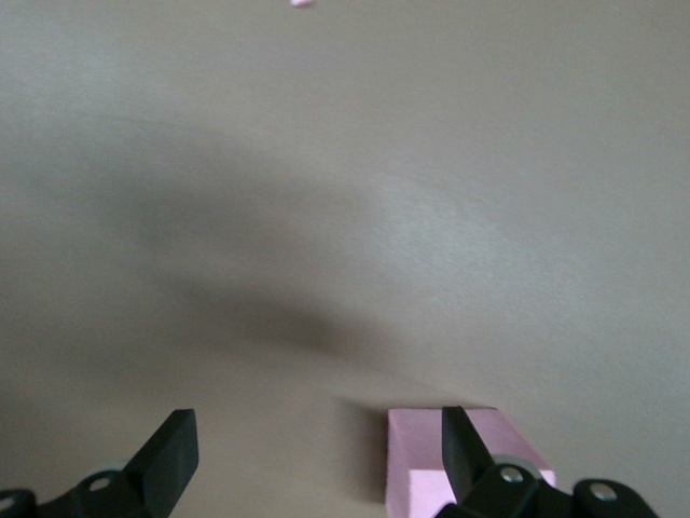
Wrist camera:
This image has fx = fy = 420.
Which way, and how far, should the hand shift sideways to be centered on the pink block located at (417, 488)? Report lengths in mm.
right 41

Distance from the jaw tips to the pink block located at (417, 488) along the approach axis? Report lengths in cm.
0.7

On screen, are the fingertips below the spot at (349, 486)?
no

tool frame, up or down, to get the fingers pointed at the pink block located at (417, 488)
down

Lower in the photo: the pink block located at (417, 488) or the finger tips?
the pink block located at (417, 488)

